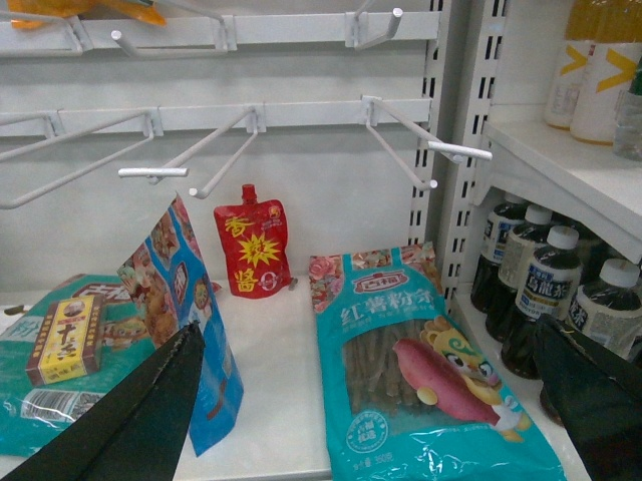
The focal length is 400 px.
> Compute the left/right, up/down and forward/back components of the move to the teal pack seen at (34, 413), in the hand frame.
28.4 centimeters to the left, 25.4 centimeters down and 17.2 centimeters forward.
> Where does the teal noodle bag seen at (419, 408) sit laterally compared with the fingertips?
8.0 centimeters to the right.
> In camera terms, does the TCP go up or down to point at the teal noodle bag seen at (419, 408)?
Down.
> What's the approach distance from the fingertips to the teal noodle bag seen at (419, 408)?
17.8 centimeters.
